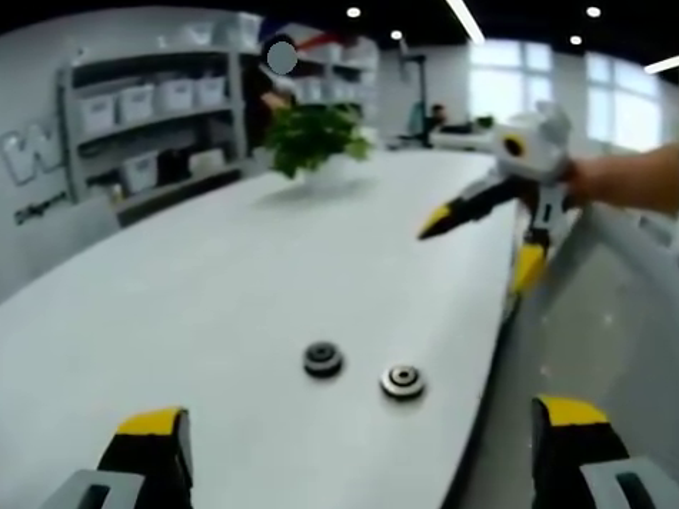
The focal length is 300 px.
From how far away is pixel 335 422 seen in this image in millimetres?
250

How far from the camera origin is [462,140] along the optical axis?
9.326ft

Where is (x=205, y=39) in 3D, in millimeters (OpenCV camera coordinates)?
(-1132, -1791, 1879)

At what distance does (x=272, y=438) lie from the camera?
0.237 metres

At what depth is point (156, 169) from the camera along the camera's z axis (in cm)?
198.8

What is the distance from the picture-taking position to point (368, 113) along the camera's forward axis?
405.6 centimetres

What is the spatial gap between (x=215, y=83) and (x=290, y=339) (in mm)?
2412

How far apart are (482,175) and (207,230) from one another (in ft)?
3.393

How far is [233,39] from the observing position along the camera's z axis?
6.860 feet

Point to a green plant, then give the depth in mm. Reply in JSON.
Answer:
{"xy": [312, 139], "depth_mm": 861}

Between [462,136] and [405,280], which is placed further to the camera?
[462,136]

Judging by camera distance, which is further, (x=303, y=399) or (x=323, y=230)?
(x=323, y=230)

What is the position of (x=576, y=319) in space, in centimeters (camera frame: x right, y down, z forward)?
(23.0, 6.1, 22.5)

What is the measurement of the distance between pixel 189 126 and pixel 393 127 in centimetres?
349.8

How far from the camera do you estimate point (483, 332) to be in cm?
33.4

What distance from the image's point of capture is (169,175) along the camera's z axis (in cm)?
206.2

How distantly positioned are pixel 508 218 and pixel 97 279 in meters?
1.040

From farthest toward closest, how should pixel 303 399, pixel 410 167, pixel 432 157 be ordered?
1. pixel 432 157
2. pixel 410 167
3. pixel 303 399
